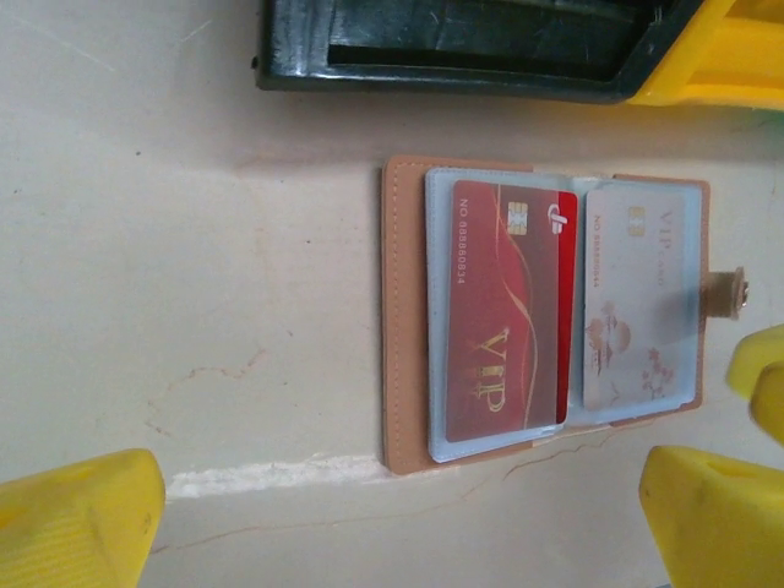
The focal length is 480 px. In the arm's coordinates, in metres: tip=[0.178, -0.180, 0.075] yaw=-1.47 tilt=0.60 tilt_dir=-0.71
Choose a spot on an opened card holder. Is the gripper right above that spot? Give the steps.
Opened card holder: at (404, 319)
Spot straight below the gripper: (311, 398)
Gap right in the picture ≈ 0.029 m
Gap up in the picture ≈ 0.023 m
Picture right, in the arm's axes = (cos(yaw), sin(yaw)) = (cos(-1.47), sin(-1.47)) = (0.101, -0.995)
Picture up, in the arm's axes = (-sin(yaw), cos(yaw)) = (0.995, 0.101)
Move = gap right · picture right + gap up · picture up = 0.029 · (0.101, -0.995) + 0.023 · (0.995, 0.101) = (0.026, -0.027) m
New position = tip + move = (0.178, -0.180) + (0.026, -0.027) = (0.204, -0.207) m
Length of the move = √(0.026² + (-0.027)²) = 0.037 m
Lined up (within 0.02 m)? 0.037 ≥ 0.02, so no
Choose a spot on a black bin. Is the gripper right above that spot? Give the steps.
Black bin: at (369, 76)
Spot straight below the gripper: (311, 398)
Gap right in the picture ≈ 0.007 m
Gap up in the picture ≈ 0.087 m
Picture right, in the arm's axes = (cos(yaw), sin(yaw)) = (cos(-1.47), sin(-1.47)) = (0.101, -0.995)
Picture up, in the arm's axes = (-sin(yaw), cos(yaw)) = (0.995, 0.101)
Move = gap right · picture right + gap up · picture up = 0.007 · (0.101, -0.995) + 0.087 · (0.995, 0.101) = (0.087, 0.002) m
New position = tip + move = (0.178, -0.180) + (0.087, 0.002) = (0.265, -0.178) m
Length of the move = √(0.087² + 0.002²) = 0.087 m
Lined up (within 0.02 m)? 0.087 ≥ 0.02, so no
